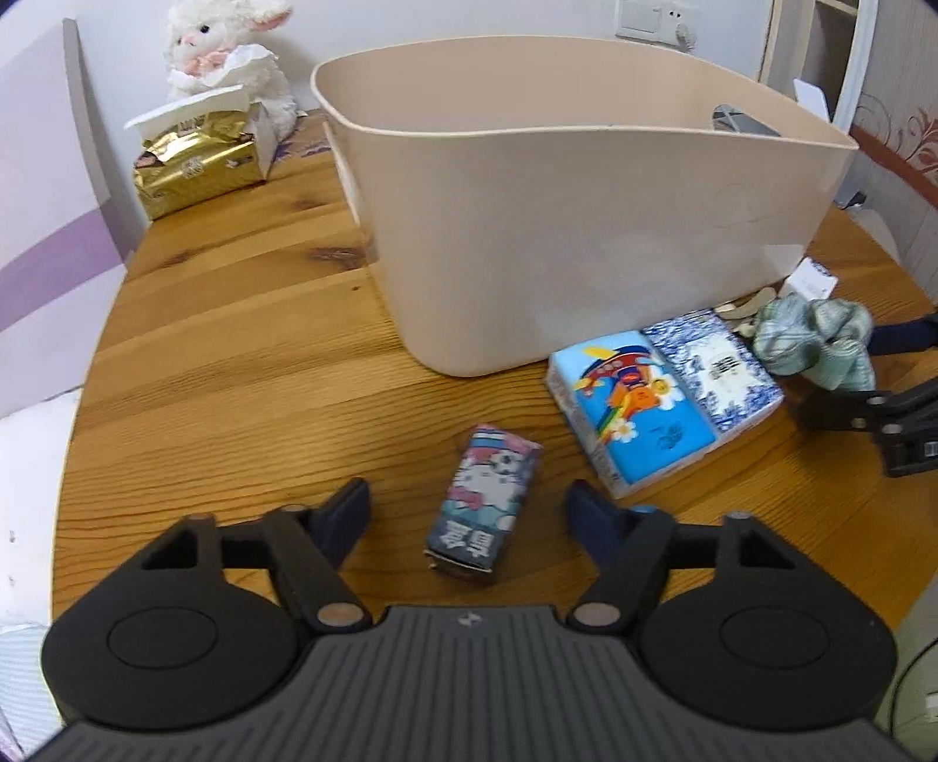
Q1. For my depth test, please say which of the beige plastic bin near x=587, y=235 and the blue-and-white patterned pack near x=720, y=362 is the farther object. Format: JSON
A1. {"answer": "blue-and-white patterned pack"}

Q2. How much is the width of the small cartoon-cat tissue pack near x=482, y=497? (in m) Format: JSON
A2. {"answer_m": 0.024}

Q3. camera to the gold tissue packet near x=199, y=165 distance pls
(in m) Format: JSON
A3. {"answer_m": 0.307}

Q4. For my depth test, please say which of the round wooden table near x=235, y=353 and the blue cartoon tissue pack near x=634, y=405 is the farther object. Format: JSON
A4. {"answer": "round wooden table"}

